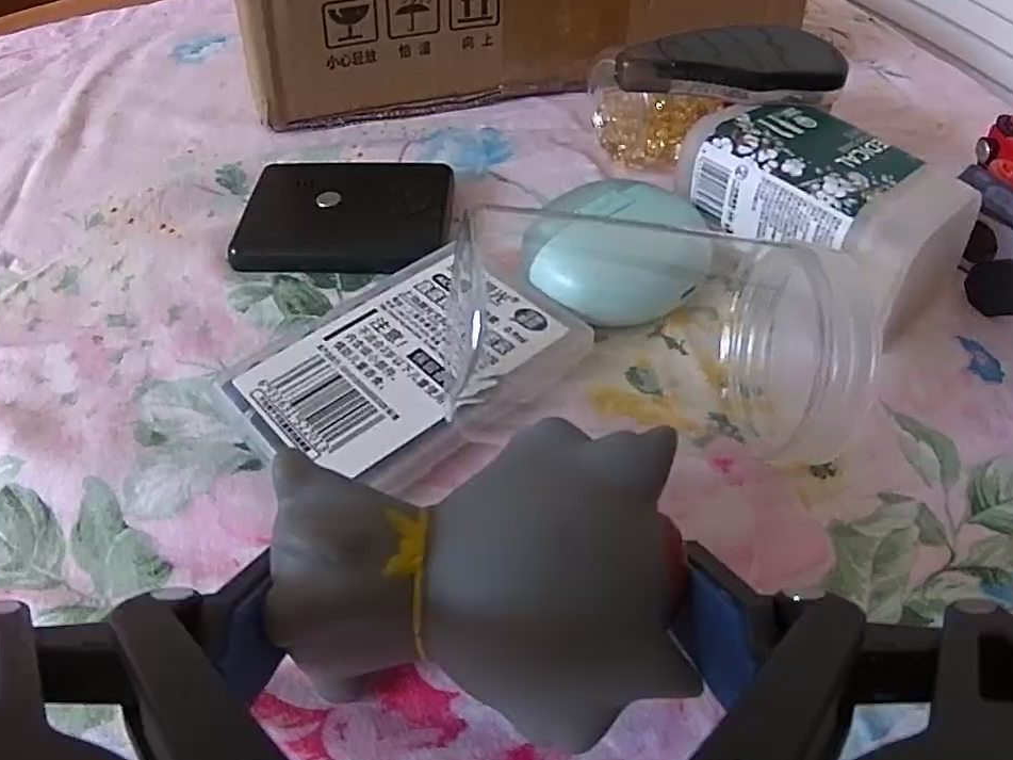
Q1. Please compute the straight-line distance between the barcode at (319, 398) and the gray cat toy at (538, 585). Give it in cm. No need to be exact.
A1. 9 centimetres or so.

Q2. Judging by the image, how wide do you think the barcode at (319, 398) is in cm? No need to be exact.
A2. That'd be about 2 centimetres.

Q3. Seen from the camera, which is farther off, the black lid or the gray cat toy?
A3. Probably the black lid.

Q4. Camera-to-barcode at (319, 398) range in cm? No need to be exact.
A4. I'd estimate 19 centimetres.

